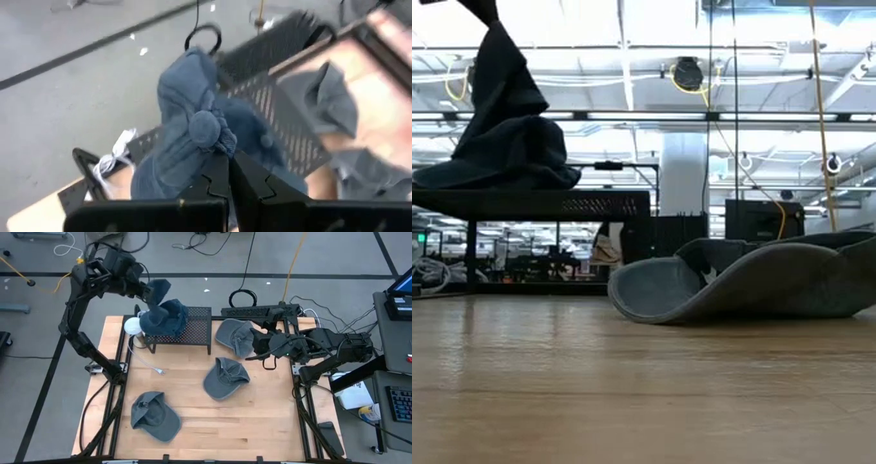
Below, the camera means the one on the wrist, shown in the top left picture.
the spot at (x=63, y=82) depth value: 1.4 meters.
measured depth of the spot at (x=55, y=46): 1.5 meters.
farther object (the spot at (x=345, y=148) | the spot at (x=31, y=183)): The spot at (x=31, y=183).
